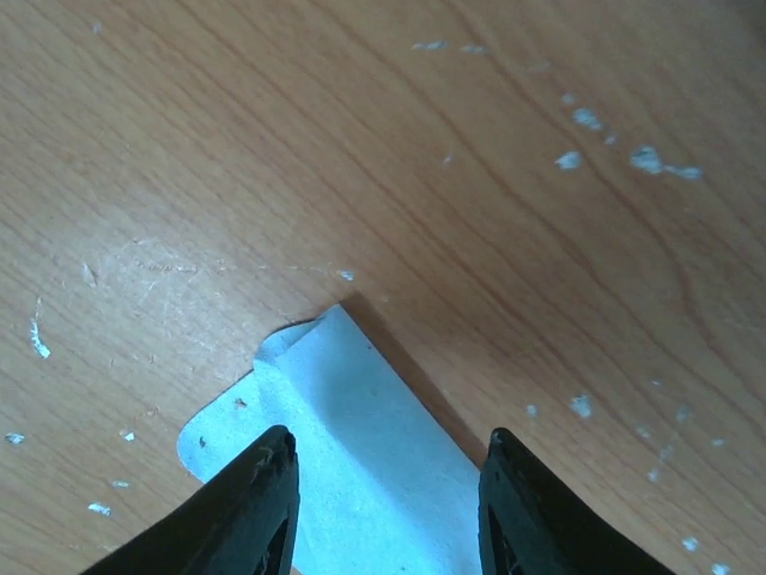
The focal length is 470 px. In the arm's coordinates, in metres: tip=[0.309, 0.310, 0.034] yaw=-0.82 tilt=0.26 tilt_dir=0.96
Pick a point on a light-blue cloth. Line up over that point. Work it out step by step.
Light-blue cloth: at (389, 490)
Spot straight below the gripper: (394, 399)
Offset right in the image ≈ -0.001 m
Offset up in the image ≈ -0.028 m
Image right, in the arm's axes = (cos(yaw), sin(yaw)) = (cos(-0.82), sin(-0.82)) = (0.682, -0.731)
Image up, in the arm's axes = (-sin(yaw), cos(yaw)) = (0.731, 0.682)
Move = offset right × image right + offset up × image up = -0.001 × (0.682, -0.731) + (-0.028) × (0.731, 0.682) = (-0.021, -0.018) m
Goal = tip + move = (0.309, 0.310) + (-0.021, -0.018) = (0.288, 0.292) m
Length of the move = √((-0.021)² + (-0.018)²) = 0.028 m
Lined up already (within 0.02 m)? 0.028 ≥ 0.02, so no
